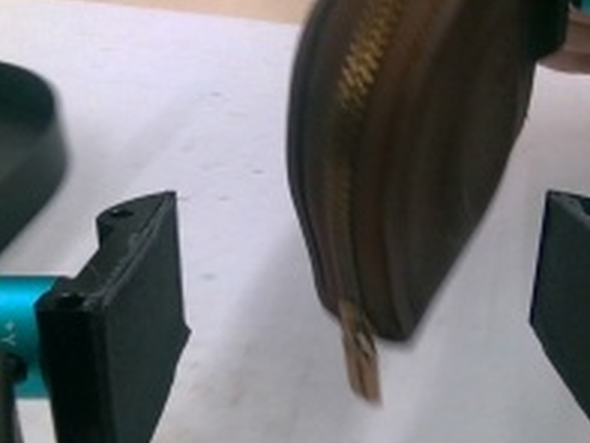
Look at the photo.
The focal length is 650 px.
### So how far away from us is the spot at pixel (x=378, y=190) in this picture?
13.8 centimeters

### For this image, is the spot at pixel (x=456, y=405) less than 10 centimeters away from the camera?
No

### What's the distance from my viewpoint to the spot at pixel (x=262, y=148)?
34.8 centimeters

